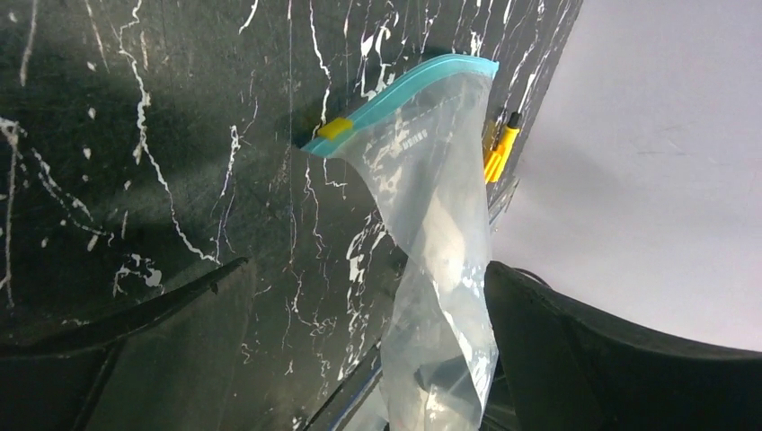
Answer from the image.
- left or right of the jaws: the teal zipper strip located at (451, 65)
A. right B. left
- A
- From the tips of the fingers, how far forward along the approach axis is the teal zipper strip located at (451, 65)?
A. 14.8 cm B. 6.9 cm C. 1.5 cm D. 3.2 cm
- A
